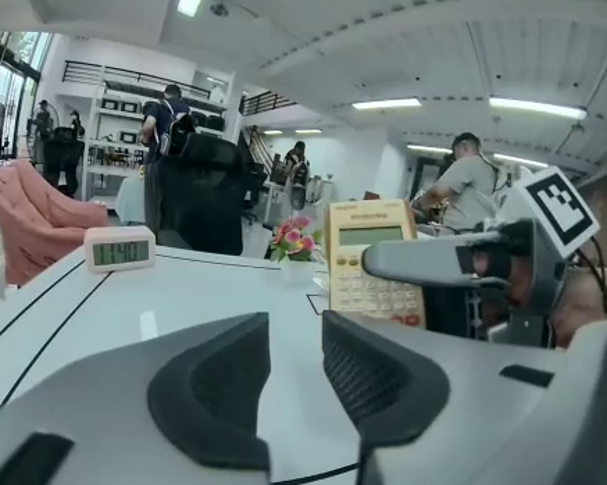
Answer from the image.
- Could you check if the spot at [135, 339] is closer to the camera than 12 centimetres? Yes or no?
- no
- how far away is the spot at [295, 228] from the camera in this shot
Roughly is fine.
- 42 centimetres
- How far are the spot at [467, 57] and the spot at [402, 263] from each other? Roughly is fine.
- 318 centimetres
